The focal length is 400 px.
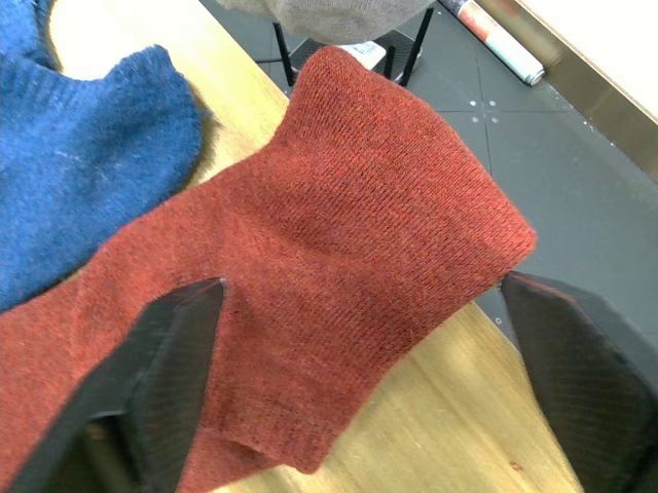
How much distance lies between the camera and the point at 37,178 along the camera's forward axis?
136mm

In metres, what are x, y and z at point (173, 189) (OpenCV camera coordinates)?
(-0.054, -0.018, 0.139)

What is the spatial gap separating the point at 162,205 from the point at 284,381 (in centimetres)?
6.5

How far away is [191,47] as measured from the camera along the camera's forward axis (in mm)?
158

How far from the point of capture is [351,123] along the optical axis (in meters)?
0.110

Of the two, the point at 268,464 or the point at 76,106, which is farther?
the point at 76,106

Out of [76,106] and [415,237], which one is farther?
[76,106]

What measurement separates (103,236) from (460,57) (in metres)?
0.986

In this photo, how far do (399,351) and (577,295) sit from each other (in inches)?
1.81

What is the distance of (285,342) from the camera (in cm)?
10.8

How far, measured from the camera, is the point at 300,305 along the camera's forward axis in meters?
0.107

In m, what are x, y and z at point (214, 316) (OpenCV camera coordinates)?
(-0.026, 0.017, 0.090)

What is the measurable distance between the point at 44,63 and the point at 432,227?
0.527 feet

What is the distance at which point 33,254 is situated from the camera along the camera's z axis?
13.0 cm

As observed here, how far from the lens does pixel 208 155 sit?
5.72 inches

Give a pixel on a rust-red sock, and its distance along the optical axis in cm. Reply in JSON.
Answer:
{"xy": [339, 235], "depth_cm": 11.0}

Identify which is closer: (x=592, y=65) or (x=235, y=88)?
(x=235, y=88)

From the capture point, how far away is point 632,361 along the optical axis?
0.060m
